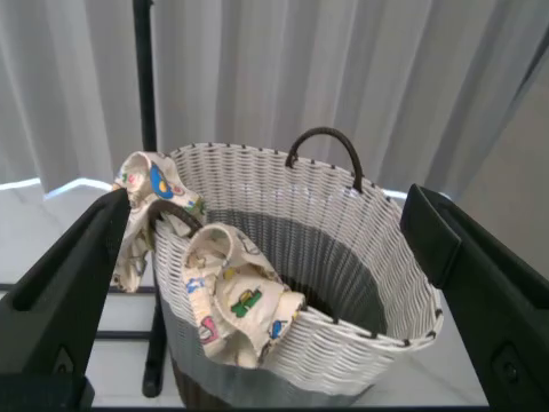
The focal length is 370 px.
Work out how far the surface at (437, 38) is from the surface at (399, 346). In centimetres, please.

109.0 cm

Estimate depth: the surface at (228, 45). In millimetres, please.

1075 mm

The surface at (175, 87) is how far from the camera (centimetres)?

113.6 cm

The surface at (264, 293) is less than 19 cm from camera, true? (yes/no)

No

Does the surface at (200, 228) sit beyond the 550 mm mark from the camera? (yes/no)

No

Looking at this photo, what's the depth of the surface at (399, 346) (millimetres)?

387 mm

